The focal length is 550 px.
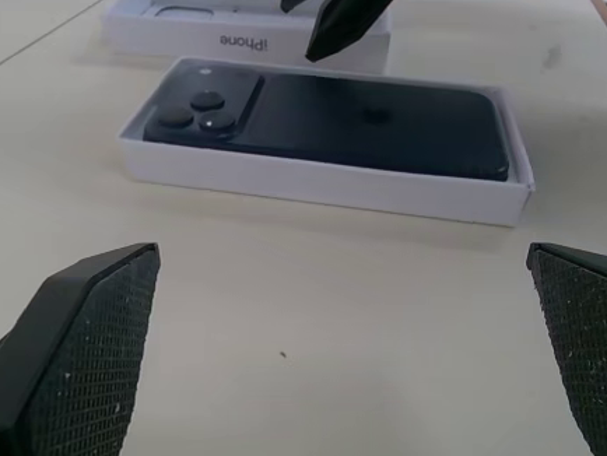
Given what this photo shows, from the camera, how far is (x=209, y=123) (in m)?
0.231

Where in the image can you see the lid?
(246, 16)

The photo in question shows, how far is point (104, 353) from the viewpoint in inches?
2.99

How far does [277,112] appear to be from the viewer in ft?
0.807

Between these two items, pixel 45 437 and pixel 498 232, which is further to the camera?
pixel 498 232

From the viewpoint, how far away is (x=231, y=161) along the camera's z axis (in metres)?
0.228

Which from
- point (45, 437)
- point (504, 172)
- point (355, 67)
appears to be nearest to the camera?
point (45, 437)

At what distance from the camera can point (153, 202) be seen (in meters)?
0.240

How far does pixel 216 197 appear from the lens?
242mm

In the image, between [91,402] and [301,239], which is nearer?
[91,402]

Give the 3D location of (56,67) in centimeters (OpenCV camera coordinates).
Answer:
(-15.4, -10.0, 33.7)

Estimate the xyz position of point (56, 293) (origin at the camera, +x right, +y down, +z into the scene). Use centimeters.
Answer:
(-3.3, 0.9, 7.2)

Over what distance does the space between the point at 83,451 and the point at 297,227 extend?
16.9 centimetres

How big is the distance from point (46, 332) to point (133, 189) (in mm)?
189

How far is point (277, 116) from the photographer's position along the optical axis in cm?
24.4

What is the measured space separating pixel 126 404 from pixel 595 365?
0.071 meters

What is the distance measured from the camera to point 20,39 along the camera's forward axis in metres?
0.373

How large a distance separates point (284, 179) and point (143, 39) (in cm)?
17.8
